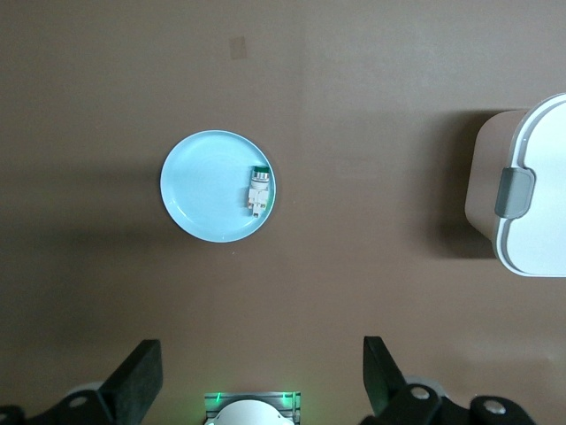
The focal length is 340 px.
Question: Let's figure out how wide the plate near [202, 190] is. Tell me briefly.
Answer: The breadth of the plate near [202, 190] is about 18.9 centimeters.

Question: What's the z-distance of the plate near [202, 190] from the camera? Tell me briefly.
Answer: The z-distance from the camera to the plate near [202, 190] is 56.7 centimeters.

